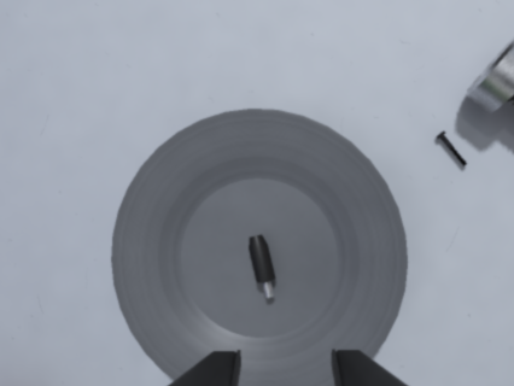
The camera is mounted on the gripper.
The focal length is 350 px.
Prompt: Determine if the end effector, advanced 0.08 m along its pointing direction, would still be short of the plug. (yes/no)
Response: Yes.

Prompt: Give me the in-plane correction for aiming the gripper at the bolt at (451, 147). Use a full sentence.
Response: To point right at the bolt at (451, 147), I need to shift 0.100 m to the right and 0.038 m up.

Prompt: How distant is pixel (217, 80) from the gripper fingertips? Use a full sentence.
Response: From the fingertips, the distance to pixel (217, 80) comes to 0.192 m.

